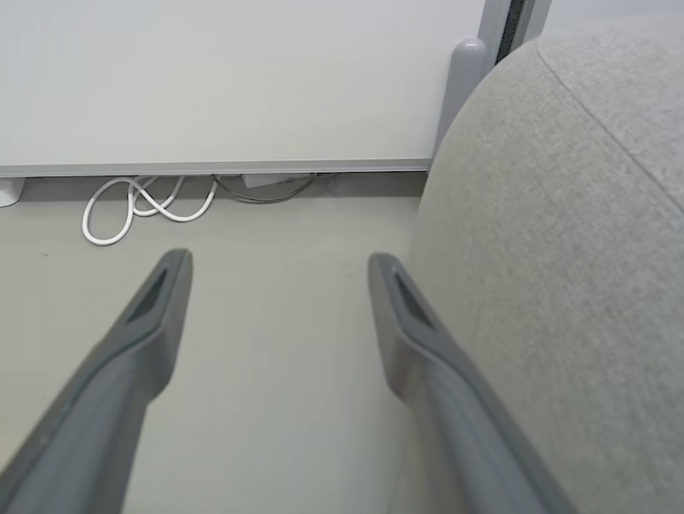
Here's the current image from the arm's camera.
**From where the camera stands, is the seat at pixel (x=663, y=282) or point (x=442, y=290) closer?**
seat at pixel (x=663, y=282)

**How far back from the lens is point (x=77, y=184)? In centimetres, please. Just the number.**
70.9

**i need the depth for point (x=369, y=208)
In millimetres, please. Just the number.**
700

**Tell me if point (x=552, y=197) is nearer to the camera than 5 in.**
No.

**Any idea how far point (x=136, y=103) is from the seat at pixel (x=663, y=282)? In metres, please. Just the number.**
0.594

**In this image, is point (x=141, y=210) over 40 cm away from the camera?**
Yes.

